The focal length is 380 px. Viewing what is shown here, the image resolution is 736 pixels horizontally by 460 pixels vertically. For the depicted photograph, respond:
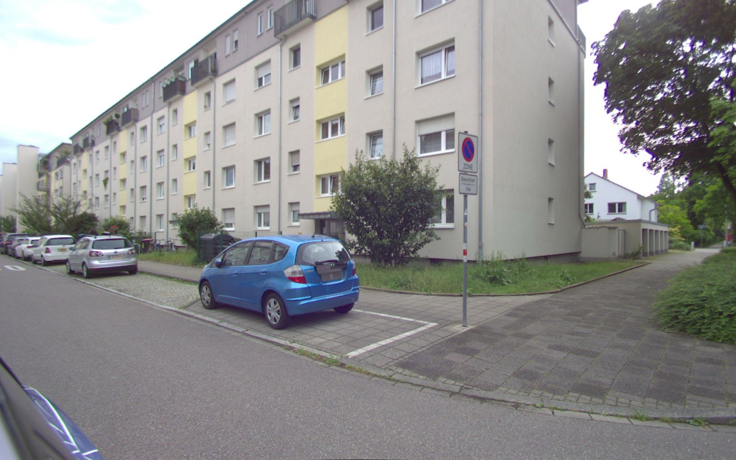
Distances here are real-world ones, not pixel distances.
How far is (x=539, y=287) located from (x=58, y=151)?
254 ft

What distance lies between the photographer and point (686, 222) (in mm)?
58808

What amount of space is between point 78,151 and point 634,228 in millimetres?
62534

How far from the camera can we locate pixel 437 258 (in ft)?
47.4

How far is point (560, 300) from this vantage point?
8.28 meters

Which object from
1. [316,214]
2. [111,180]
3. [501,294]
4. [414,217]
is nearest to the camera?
[501,294]

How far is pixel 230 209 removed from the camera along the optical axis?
82.0 feet

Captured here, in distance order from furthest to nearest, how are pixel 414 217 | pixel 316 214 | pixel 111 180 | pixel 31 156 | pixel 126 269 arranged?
pixel 31 156 → pixel 111 180 → pixel 316 214 → pixel 126 269 → pixel 414 217

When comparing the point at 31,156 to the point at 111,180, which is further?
the point at 31,156

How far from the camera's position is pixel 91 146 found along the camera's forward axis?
47851mm

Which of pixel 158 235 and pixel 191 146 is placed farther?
pixel 158 235

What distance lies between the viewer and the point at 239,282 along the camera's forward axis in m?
6.94

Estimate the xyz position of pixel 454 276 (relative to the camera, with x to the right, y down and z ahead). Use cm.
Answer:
(240, 120, 996)

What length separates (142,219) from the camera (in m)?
36.5

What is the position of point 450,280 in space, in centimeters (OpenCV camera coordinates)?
(224, 128, 969)

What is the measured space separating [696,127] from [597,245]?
706 cm

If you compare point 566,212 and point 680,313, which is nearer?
point 680,313

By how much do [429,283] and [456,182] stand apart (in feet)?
17.8

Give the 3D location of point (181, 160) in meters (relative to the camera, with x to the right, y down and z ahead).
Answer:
(-14.17, -5.26, 30.06)

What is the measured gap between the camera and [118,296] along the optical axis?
34.1 feet

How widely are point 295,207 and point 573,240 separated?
593 inches

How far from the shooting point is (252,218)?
76.1 feet

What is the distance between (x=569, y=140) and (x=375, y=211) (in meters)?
13.8
